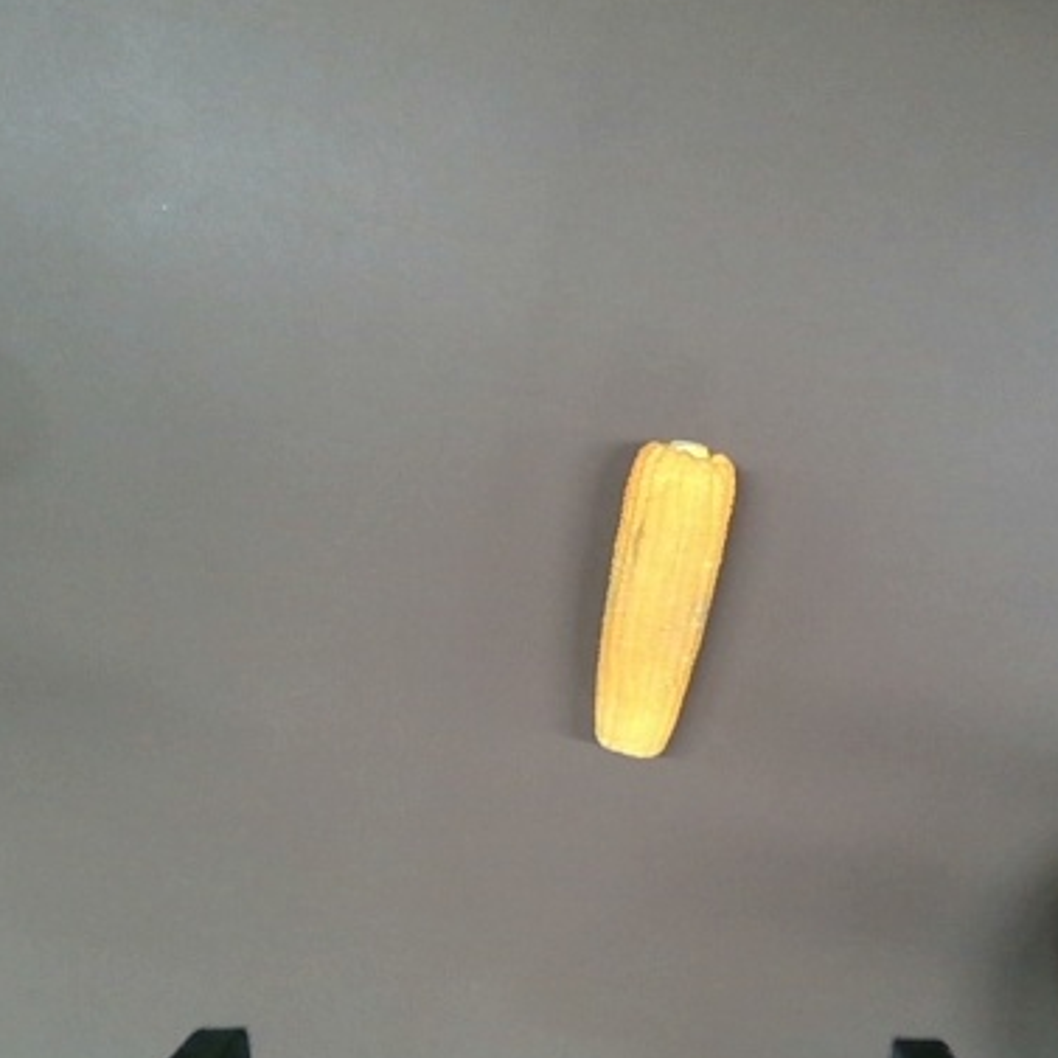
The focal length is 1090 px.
Q1. How wide is the corn, for grasping purposes? Measure in inches. Roughly is fine. Digits only.
A1. 2

Q2. What distance is the corn from the camera at? Measure in inches. Roughly is fine. Digits only.
A2. 20

Q3. Give me a length estimate for the corn. Measure in inches. Roughly is fine. Digits only.
A3. 6

